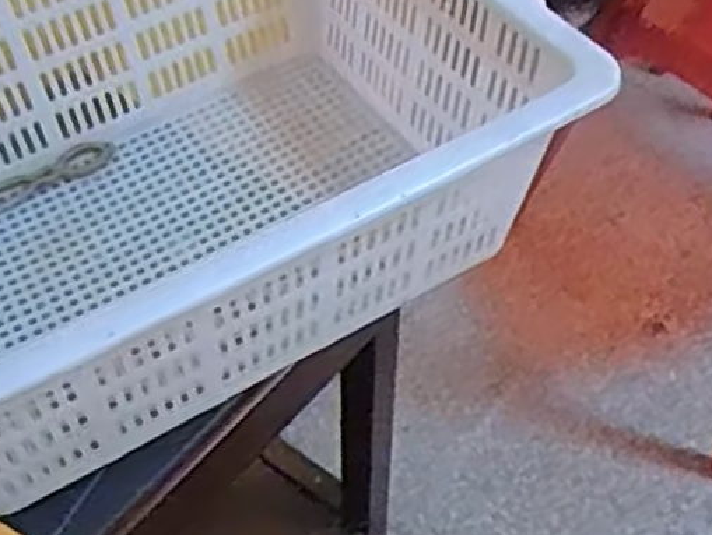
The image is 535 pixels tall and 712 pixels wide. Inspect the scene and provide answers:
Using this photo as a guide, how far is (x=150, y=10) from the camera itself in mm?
880

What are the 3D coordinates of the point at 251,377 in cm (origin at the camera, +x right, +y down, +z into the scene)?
(-7.8, 8.2, 74.2)

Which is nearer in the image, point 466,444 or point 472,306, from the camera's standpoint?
point 466,444

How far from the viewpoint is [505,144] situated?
2.046 feet

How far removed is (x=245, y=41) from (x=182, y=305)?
0.45m

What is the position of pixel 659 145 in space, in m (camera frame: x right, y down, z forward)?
(0.516, -0.208, 1.720)

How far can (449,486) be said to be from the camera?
1.28m

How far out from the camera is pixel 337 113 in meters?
0.94

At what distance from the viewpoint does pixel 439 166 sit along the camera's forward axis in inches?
24.01

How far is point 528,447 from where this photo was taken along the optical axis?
1.33 m

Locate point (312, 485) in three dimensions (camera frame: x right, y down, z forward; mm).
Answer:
(-52, 256, 1182)

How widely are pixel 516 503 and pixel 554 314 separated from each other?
0.32 meters

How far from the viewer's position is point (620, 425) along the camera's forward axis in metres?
1.34

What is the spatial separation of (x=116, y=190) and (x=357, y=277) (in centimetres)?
30.7

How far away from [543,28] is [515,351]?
0.80m

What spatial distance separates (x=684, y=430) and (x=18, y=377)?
1017 millimetres

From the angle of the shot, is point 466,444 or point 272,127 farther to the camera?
point 466,444

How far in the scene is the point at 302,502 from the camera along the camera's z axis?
1159mm

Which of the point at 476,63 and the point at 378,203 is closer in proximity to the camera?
the point at 378,203

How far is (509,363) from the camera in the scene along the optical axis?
56.27 inches

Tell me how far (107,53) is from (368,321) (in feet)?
1.15

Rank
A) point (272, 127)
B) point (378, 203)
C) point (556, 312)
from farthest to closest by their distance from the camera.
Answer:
point (556, 312), point (272, 127), point (378, 203)

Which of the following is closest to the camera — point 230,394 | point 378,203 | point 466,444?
point 378,203
